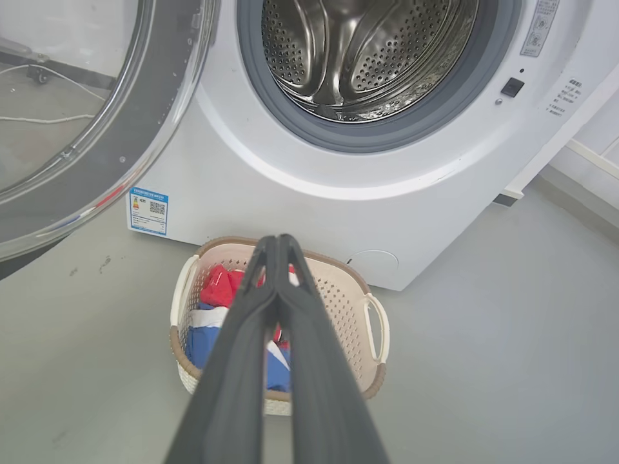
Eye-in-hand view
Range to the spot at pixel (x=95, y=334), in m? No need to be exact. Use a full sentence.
The spot at pixel (x=95, y=334) has a depth from the camera of 0.48 m.
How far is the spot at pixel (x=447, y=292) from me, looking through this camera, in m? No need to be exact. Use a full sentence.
The camera sees the spot at pixel (x=447, y=292) at a depth of 0.84 m.
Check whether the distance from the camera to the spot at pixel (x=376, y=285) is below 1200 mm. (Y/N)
Y
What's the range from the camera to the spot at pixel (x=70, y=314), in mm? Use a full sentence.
The range from the camera to the spot at pixel (x=70, y=314) is 489 mm.
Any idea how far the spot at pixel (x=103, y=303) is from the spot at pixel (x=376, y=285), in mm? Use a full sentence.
From the spot at pixel (x=103, y=303) to the spot at pixel (x=376, y=285) it is 547 mm.
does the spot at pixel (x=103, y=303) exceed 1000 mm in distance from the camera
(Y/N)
N
